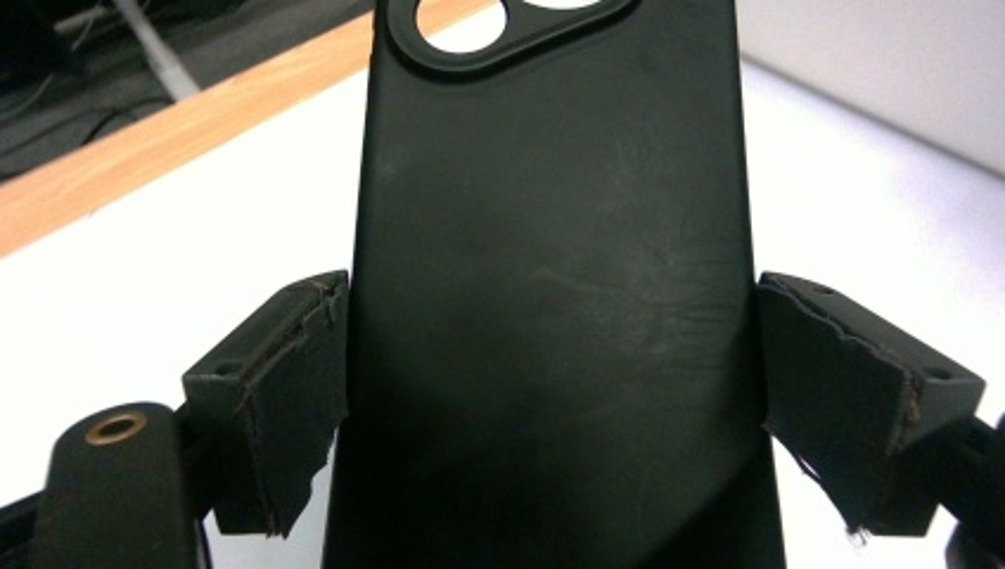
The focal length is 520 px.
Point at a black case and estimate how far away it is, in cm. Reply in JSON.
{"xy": [553, 439], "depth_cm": 8.3}
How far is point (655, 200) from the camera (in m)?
0.089
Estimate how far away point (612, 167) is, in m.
0.089
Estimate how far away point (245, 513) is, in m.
0.064
